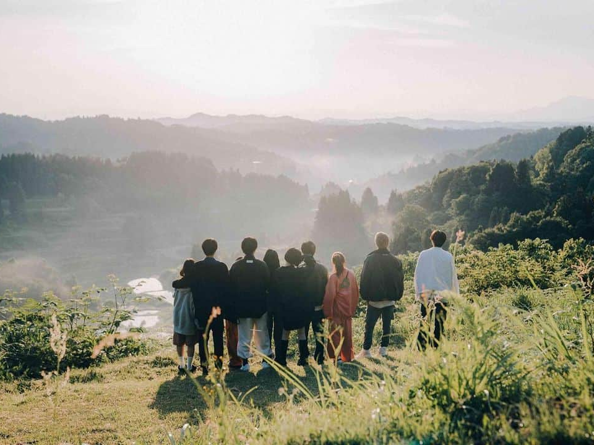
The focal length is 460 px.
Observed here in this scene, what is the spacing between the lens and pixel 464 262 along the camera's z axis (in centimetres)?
1472

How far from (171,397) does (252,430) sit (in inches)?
134

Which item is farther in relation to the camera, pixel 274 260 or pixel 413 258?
pixel 413 258

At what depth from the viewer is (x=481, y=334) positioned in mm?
3277

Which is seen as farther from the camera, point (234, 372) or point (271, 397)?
point (234, 372)

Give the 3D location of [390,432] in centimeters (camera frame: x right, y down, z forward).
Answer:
(59, 132, 287)

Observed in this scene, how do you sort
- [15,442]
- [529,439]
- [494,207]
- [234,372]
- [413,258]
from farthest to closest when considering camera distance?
1. [494,207]
2. [413,258]
3. [234,372]
4. [15,442]
5. [529,439]

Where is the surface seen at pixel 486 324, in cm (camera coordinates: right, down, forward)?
(133, 72, 322)

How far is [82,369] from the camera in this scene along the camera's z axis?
8492 millimetres

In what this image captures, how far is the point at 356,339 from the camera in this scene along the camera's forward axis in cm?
1048

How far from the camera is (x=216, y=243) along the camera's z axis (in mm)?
7860

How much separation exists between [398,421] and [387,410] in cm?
17

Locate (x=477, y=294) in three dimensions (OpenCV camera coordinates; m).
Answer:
(4.55, 1.81, 11.49)

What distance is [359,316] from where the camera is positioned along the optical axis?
13930 mm

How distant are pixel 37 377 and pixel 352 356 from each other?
216 inches

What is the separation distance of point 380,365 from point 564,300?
292cm

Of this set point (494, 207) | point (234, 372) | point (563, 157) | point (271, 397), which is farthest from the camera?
point (563, 157)

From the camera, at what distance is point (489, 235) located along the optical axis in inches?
1638

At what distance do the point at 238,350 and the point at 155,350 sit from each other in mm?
3135

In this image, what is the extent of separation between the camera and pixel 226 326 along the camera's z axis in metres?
8.49

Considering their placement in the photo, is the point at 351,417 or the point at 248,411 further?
the point at 248,411

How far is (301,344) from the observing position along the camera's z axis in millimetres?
8109

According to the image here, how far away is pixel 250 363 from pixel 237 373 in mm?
844
